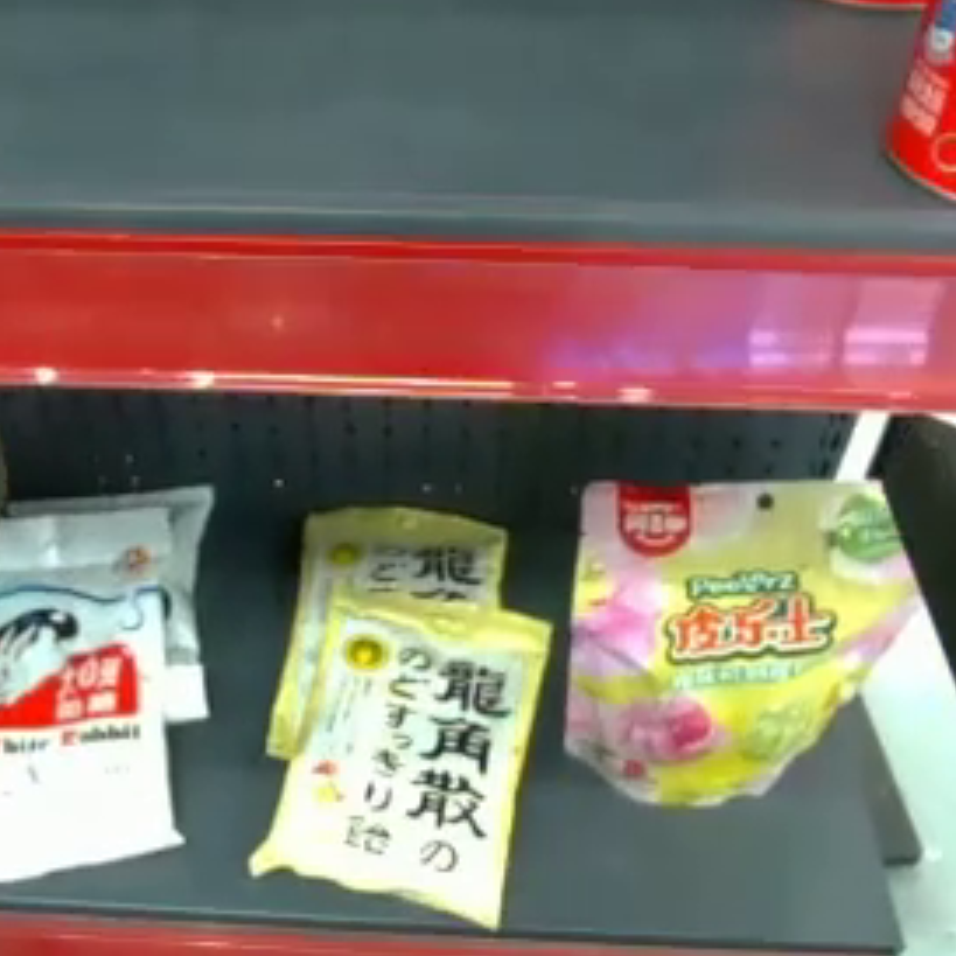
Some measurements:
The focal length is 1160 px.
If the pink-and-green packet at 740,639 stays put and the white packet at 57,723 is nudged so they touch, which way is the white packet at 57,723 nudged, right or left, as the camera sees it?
Right.
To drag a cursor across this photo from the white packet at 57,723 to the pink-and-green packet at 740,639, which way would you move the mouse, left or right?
Right.
